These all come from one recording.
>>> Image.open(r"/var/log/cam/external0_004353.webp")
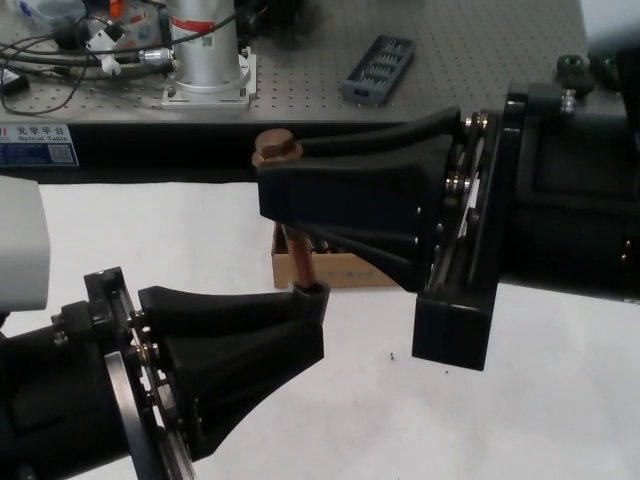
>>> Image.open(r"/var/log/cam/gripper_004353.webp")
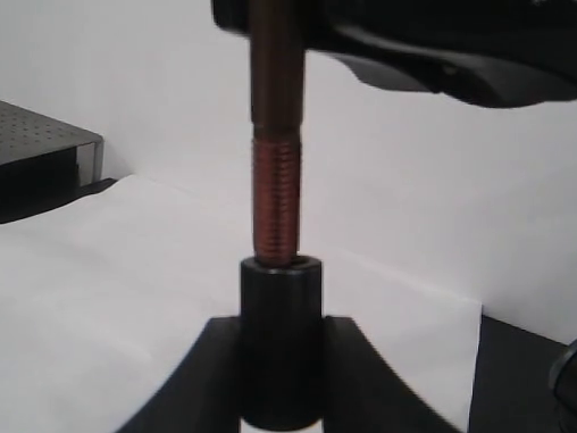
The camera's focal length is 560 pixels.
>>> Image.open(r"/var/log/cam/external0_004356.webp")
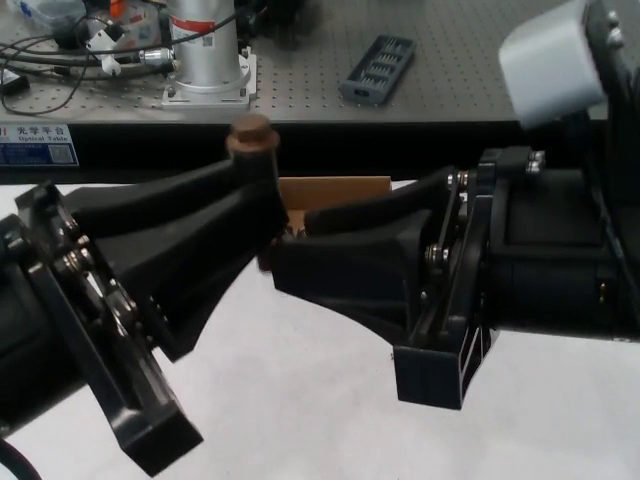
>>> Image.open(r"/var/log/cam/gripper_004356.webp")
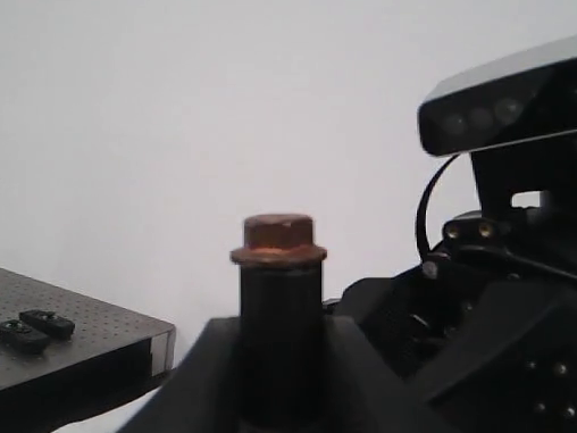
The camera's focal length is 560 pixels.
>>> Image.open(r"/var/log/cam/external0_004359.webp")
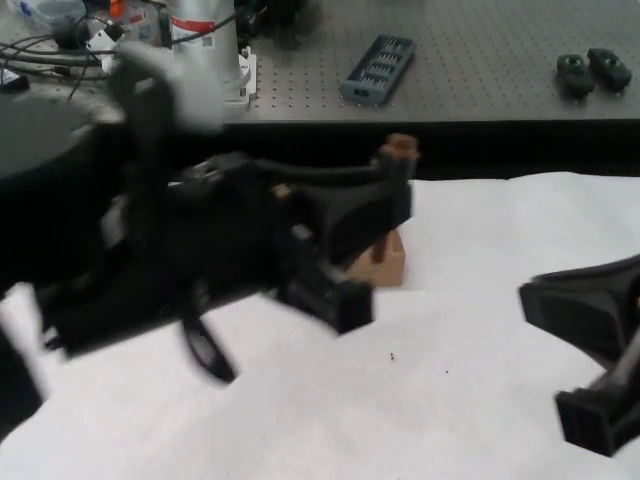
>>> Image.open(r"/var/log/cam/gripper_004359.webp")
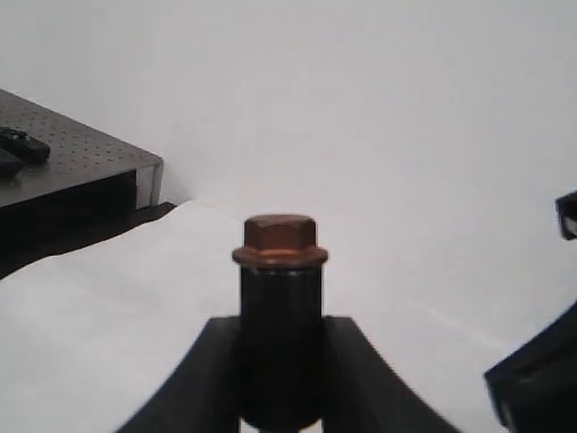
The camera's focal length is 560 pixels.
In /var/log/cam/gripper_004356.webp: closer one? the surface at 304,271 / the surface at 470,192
the surface at 304,271
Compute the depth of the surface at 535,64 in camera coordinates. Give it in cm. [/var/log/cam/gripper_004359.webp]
60.3 cm
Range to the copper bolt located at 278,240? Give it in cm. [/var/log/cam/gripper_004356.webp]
11.2 cm
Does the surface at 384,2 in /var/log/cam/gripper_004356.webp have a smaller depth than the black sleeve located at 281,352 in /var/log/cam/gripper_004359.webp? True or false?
false
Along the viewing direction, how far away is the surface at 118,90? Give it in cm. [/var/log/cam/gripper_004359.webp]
88.8 cm
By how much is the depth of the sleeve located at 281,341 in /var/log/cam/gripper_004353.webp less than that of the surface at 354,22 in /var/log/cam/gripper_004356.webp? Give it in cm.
67.1 cm
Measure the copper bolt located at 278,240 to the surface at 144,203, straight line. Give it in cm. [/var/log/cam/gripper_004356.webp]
91.4 cm
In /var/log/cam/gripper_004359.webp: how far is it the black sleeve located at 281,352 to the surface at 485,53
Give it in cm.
59.5 cm
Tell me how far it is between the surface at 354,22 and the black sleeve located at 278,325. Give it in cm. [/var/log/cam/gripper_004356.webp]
73.6 cm
